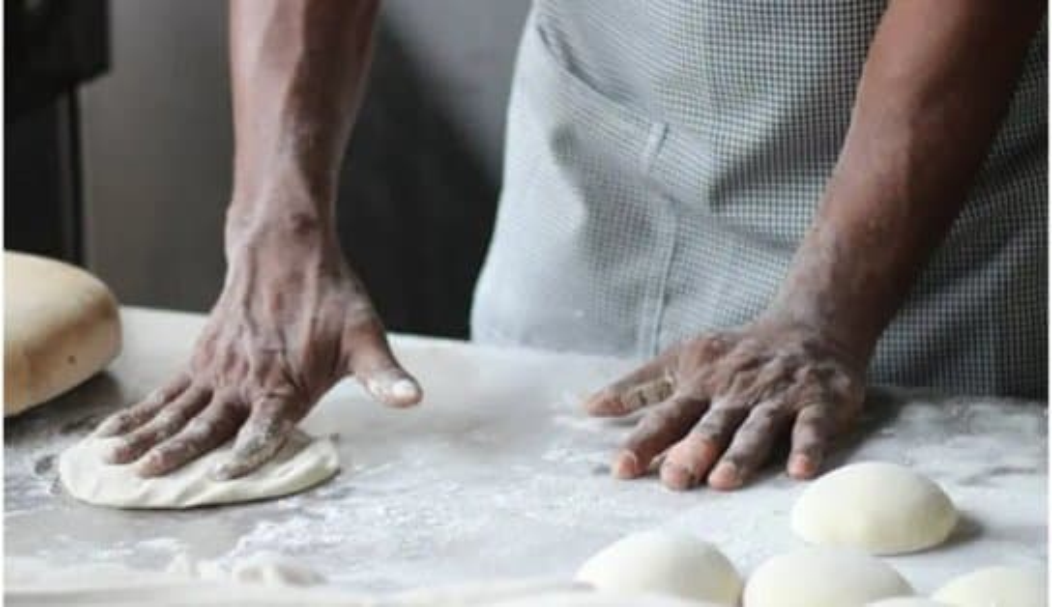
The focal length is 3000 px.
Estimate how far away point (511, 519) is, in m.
1.89
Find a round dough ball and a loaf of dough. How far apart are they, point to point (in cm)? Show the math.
Round dough ball: at (875, 509), depth: about 184.1 cm
Loaf of dough: at (194, 476), depth: about 194.7 cm
Gap across the image: about 43.0 cm
Depth gap = 194.7 - 184.1 = 10.6 cm
Straight-line distance = sqrt(gap across the image^2 + depth gap^2) = sqrt(43.0^2 + 10.6^2) = 44.3 cm
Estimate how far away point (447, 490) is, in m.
1.94
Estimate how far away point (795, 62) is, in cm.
213.7
